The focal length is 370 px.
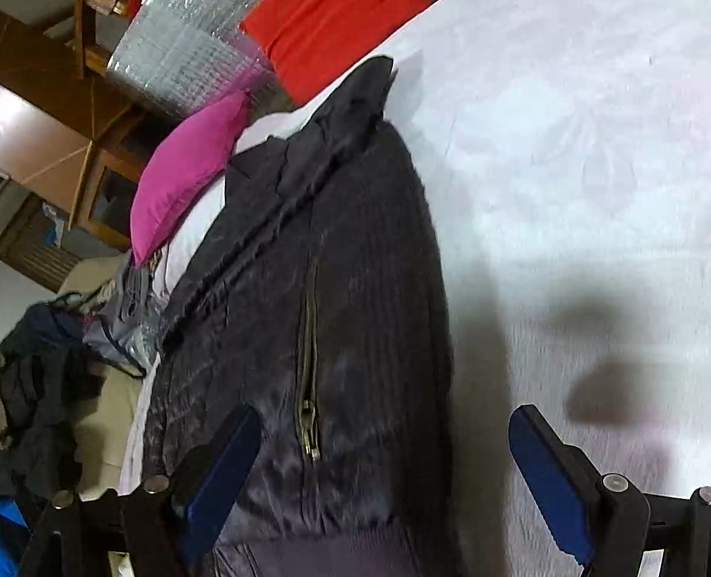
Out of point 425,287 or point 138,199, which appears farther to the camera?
point 138,199

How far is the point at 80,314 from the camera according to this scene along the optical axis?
34.24 inches

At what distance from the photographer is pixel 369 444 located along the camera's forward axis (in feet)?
0.472

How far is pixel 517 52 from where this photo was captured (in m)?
0.243

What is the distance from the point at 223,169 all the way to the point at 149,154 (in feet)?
1.724

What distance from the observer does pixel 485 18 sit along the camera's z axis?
326 mm

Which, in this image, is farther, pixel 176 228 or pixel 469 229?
pixel 176 228

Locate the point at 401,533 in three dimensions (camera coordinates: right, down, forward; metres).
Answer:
(0.017, 0.095, 0.119)

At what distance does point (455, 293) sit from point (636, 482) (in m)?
0.123

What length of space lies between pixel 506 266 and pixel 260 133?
0.675m

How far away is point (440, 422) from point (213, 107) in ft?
2.974

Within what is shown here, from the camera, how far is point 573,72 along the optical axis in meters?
0.185

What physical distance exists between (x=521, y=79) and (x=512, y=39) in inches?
3.43

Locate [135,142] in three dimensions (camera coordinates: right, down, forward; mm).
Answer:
(-688, -459, 935)

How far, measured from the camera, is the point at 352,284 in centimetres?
20.4

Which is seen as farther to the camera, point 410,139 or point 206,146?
point 206,146

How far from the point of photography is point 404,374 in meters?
0.148

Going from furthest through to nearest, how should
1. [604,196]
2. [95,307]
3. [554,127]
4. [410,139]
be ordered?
1. [95,307]
2. [410,139]
3. [554,127]
4. [604,196]

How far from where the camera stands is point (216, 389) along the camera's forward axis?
300mm

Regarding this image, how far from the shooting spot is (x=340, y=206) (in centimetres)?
26.1

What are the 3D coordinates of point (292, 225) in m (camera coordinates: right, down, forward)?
(-0.058, -0.059, 0.334)

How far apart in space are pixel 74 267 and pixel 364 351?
1392 millimetres

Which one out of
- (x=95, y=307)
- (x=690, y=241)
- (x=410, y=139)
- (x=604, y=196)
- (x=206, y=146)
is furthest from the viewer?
(x=95, y=307)
